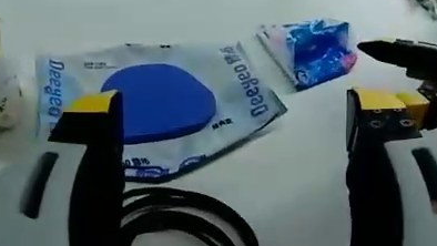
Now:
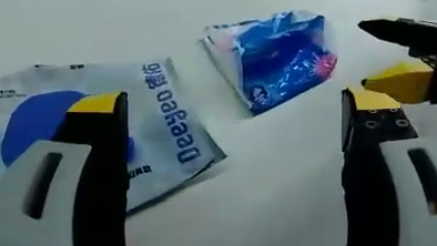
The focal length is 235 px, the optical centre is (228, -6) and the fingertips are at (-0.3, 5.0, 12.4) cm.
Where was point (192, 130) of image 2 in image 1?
[262, 92]
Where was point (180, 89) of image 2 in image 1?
[250, 65]
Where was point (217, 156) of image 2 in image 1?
[281, 110]
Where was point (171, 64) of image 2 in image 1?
[241, 48]
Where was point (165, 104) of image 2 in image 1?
[241, 74]
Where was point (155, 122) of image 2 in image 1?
[233, 87]
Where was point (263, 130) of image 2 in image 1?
[305, 101]
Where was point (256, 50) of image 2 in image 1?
[302, 41]
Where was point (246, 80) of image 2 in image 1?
[295, 63]
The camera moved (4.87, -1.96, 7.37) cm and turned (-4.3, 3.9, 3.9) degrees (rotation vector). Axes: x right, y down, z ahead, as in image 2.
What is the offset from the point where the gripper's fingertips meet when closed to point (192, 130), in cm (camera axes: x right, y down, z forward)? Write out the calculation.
Match in image 1: (262, 92)
Lens distortion: too large to triangulate
Depth by eye ≈ 14.4 cm
Right of the camera ≈ -2.5 cm
Down from the camera ≈ 9.5 cm
From the fingertips = (right, down, depth) − fingertips = (-2.5, 9.5, 14.4) − (-0.3, 5.0, 12.4) = (-2.2, 4.5, 2.0) cm
If I closed now, would that point be between the fingertips? no
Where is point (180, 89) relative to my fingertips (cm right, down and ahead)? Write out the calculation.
Match in image 1: (250, 65)
Lens distortion: too large to triangulate
Depth by eye ≈ 17.0 cm
Right of the camera ≈ -3.7 cm
Down from the camera ≈ 7.3 cm
From the fingertips = (right, down, depth) − fingertips = (-3.7, 7.3, 17.0) − (-0.3, 5.0, 12.4) = (-3.4, 2.3, 4.6) cm
If I closed now, would that point be between the fingertips? no
